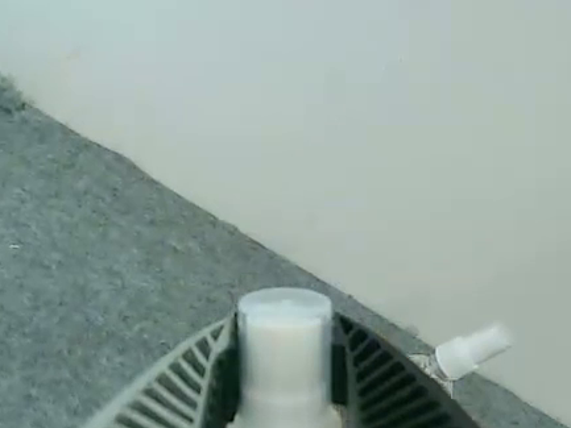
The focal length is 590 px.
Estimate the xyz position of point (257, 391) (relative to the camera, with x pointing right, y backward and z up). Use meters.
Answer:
(-0.006, -0.123, -0.037)

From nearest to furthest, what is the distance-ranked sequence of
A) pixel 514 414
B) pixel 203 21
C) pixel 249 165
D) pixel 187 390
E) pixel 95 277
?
pixel 187 390
pixel 95 277
pixel 203 21
pixel 249 165
pixel 514 414

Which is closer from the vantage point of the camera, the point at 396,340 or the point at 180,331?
the point at 180,331

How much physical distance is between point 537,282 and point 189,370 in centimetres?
47.5

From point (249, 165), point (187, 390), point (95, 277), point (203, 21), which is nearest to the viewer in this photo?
point (187, 390)

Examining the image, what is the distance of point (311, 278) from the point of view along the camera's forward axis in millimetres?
555

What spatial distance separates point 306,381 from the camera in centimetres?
12.3

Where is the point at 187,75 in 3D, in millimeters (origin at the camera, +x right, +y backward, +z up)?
(-75, -478, 107)

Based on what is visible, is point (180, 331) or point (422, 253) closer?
point (180, 331)

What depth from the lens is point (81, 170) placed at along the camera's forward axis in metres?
0.495

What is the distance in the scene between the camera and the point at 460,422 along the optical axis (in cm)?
9.2

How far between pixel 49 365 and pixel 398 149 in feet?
0.976

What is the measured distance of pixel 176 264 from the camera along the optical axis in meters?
0.469

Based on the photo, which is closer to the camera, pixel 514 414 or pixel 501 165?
pixel 501 165

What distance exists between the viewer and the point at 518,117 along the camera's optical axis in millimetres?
452

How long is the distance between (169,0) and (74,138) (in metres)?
0.147

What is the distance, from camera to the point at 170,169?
1.704ft

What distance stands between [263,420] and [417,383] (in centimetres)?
3.6

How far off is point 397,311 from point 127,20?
338 millimetres

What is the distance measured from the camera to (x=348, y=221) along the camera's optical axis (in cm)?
51.8

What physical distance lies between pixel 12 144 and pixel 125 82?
0.321ft

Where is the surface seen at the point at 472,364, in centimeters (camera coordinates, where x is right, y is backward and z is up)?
(11.0, -33.8, -8.8)

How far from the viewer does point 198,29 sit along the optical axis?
18.12 inches
